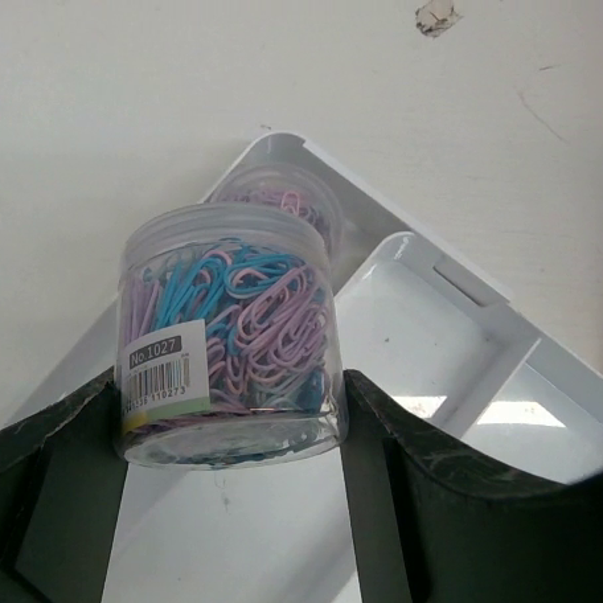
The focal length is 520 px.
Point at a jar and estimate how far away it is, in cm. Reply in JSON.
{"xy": [229, 366], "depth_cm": 11.0}
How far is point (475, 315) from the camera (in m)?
0.251
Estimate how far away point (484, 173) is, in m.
0.278
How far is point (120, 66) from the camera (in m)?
0.294
